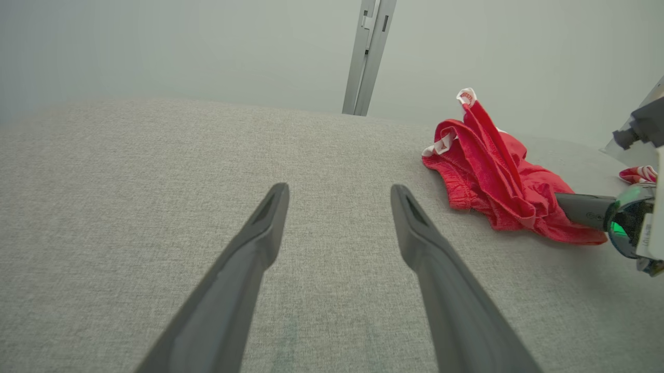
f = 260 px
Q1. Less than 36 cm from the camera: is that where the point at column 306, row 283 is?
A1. yes

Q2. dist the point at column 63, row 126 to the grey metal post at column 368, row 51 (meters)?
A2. 0.612 m

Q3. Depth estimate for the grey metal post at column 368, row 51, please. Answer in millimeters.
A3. 648 mm

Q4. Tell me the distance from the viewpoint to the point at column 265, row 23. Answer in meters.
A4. 0.581 m

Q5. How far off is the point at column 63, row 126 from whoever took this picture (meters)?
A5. 0.282 m

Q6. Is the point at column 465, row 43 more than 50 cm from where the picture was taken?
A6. yes

